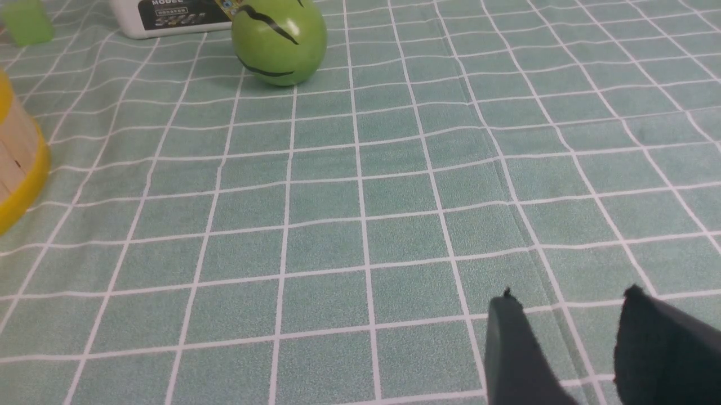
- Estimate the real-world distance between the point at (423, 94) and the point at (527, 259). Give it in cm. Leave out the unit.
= 18.6
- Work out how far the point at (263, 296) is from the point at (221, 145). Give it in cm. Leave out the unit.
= 15.3
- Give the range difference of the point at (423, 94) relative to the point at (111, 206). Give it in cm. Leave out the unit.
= 7.6
